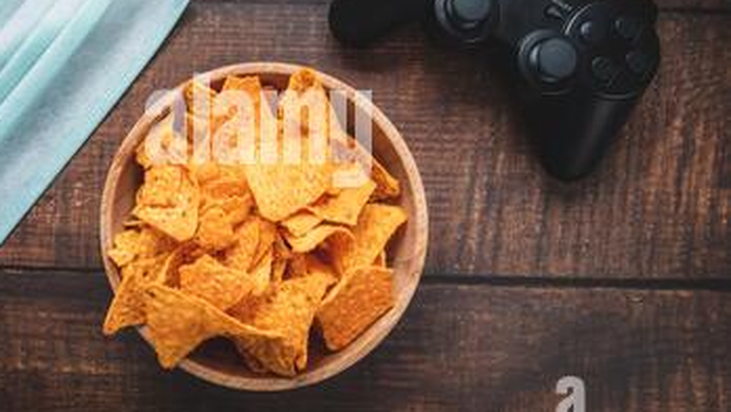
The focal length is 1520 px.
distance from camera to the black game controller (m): 0.768
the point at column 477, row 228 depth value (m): 0.815
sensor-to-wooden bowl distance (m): 0.757
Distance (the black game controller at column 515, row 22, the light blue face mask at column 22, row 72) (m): 0.264
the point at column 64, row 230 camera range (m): 0.818
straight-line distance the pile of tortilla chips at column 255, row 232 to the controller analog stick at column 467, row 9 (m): 0.151
